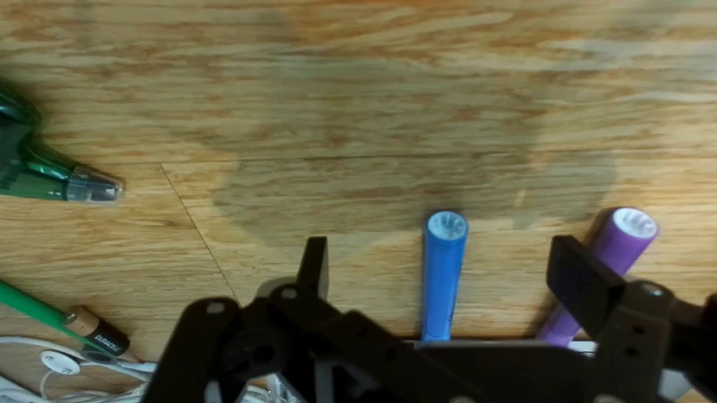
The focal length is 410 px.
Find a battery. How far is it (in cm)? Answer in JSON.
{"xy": [101, 333], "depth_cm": 27.6}
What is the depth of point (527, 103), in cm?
14.3
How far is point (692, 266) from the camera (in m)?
0.201
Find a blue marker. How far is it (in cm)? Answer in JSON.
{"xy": [442, 275], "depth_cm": 19.3}
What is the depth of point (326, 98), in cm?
14.6
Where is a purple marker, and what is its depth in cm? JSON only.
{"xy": [618, 246], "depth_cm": 17.2}
